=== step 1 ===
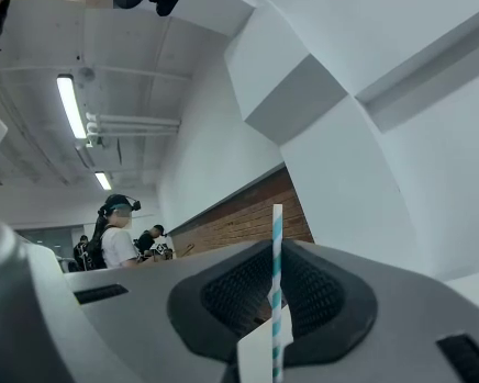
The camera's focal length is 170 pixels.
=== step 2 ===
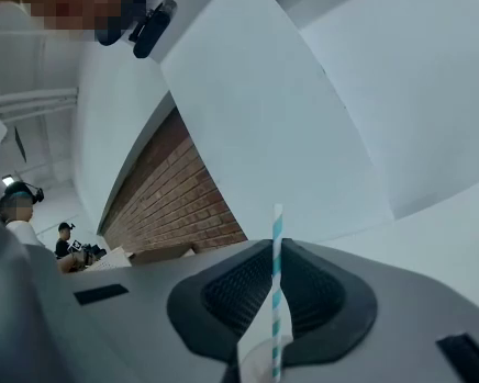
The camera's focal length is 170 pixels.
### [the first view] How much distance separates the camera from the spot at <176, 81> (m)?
1.89 m

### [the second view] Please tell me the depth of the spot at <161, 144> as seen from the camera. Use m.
0.89 m

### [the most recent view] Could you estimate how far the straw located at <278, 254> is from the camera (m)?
0.11 m

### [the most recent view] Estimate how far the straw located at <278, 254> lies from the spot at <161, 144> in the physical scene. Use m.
0.95 m

